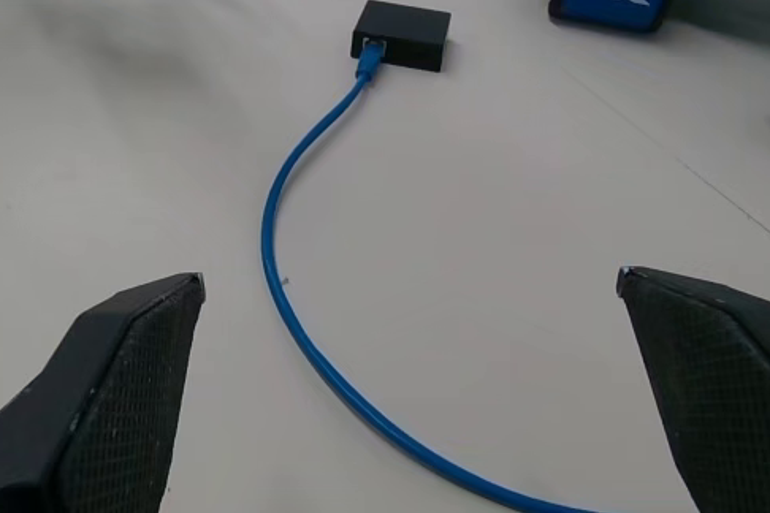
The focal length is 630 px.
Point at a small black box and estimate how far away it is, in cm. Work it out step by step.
Pixel: (412, 32)
Edges: (357, 28), (443, 42)
Size in the image = √((443 − 357)² + (42 − 28)²) = 87 px
Real size ≈ 4.9 cm
Depth = focal length × real size ÷ size in the image = 630 × 4.9 ÷ 87 = 35.5 cm
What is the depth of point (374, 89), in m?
0.346
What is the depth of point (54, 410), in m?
0.062
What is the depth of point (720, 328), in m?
0.075
